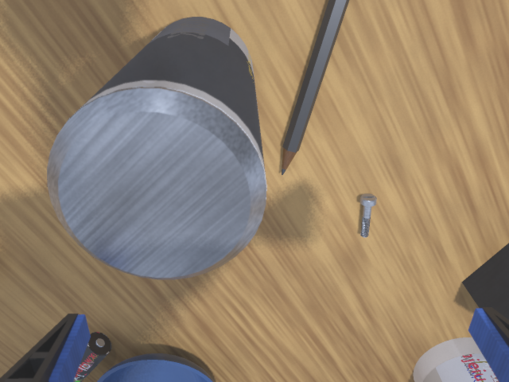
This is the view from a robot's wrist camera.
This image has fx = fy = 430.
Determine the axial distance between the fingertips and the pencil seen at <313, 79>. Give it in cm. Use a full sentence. The forward distance from the fingertips along the gripper's pointing direction to the pencil seen at <313, 79> is 13 centimetres.
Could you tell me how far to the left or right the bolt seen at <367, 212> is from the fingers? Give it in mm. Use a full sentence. Laterally, the bolt seen at <367, 212> lies away from the gripper tips by 63 millimetres right.
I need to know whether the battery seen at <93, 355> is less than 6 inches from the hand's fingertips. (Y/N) N
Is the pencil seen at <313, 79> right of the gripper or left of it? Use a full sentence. To line up with the pencil seen at <313, 79>, the gripper must shift right.
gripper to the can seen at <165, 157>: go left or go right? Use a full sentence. To reach the can seen at <165, 157>, the hand has to go left.
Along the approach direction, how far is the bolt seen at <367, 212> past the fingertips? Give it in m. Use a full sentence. Along the gripper's pointing direction, the bolt seen at <367, 212> lies ahead of the fingertips by 0.13 metres.
